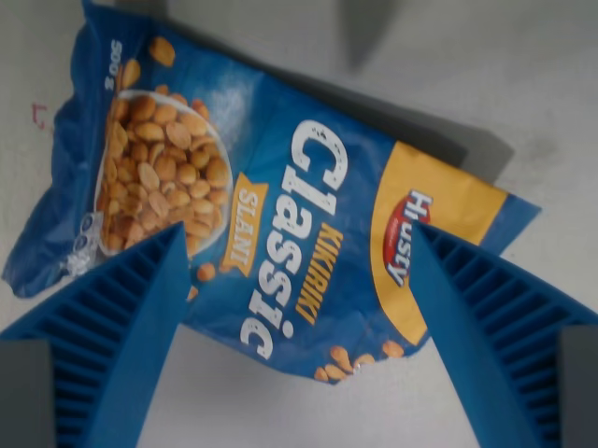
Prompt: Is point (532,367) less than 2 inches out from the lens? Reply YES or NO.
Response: NO

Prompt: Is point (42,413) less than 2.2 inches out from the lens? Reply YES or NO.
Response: NO

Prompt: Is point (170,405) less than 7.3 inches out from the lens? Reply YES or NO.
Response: NO

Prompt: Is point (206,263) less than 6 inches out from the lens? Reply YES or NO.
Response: NO

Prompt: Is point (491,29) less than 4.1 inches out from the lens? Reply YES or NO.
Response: NO

